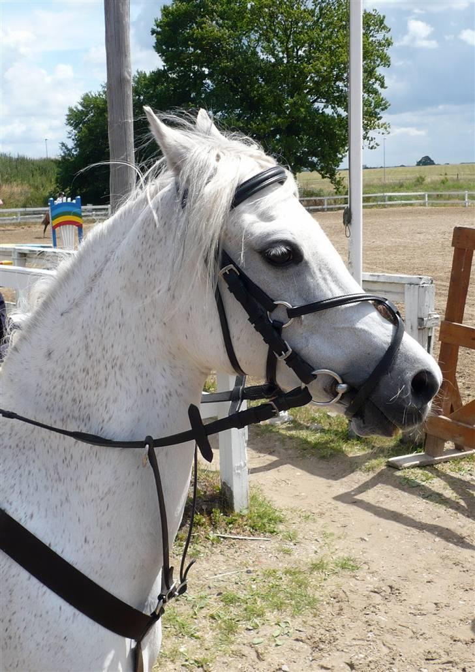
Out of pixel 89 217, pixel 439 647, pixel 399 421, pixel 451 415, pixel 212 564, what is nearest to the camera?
pixel 399 421

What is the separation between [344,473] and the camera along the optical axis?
17.7 ft

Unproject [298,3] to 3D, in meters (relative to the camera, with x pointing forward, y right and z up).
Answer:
(31.02, 3.13, 17.07)

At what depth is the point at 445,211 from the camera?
27719 millimetres

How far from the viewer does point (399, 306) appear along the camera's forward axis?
380 inches

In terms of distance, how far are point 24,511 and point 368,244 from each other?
17.7 m

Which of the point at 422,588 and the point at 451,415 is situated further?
the point at 451,415

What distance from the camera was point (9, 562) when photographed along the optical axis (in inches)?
71.7

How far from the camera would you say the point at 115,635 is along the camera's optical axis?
185 centimetres

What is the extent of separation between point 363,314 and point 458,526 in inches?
131

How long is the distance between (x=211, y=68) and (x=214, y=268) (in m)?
31.1

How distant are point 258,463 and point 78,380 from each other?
3944 millimetres

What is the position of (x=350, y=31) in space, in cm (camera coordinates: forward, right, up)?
(543, 101, 274)

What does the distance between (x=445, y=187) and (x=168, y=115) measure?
126 feet

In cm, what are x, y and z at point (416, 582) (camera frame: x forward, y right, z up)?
(383, 114, -156)

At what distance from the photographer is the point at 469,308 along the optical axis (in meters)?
10.1

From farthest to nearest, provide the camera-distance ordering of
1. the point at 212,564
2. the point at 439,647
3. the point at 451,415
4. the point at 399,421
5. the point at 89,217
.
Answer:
1. the point at 89,217
2. the point at 451,415
3. the point at 212,564
4. the point at 439,647
5. the point at 399,421

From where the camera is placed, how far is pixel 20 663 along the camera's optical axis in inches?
70.7

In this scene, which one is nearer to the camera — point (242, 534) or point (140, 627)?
point (140, 627)

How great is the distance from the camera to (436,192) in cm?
3312

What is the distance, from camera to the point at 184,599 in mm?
3730

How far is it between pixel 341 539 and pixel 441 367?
1887mm

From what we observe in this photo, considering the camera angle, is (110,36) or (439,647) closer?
(439,647)
